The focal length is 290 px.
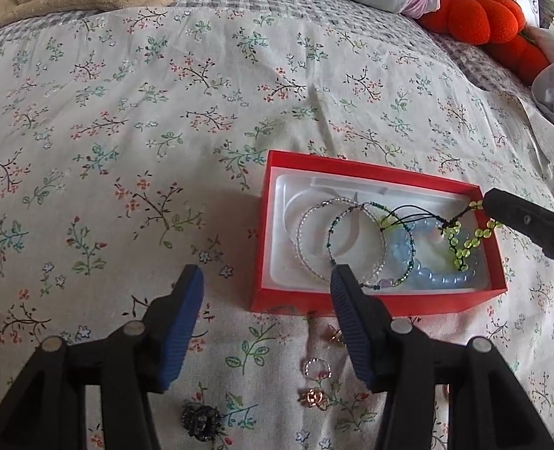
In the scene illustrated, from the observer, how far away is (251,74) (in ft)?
1.03

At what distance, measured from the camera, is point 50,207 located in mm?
183

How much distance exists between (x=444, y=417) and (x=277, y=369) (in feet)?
0.46

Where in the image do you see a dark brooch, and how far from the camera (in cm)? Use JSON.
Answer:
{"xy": [202, 420], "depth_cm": 13.5}

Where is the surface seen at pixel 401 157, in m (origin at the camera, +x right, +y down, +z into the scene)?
(0.128, -0.066, 0.272)

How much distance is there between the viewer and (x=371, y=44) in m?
0.34

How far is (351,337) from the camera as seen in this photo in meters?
0.09

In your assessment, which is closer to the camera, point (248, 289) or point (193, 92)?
point (248, 289)

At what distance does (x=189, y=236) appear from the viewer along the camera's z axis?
19.7 cm

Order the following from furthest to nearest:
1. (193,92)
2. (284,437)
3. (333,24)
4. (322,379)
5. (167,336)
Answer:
(333,24)
(193,92)
(322,379)
(284,437)
(167,336)

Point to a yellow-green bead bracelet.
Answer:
(464, 243)

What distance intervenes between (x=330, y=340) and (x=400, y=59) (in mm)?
386

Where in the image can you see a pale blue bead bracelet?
(443, 279)

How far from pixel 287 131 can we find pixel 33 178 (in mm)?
244

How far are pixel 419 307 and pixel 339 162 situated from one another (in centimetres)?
11.4

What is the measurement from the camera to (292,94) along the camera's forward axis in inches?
12.50

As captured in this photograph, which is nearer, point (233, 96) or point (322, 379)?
point (322, 379)

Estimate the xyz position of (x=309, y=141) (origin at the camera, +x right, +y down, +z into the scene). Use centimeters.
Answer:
(3.0, -7.7, 26.1)

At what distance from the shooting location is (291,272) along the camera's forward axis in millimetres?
165

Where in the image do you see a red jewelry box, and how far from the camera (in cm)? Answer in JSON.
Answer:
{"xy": [419, 304], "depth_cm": 16.7}

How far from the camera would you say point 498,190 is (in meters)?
0.14
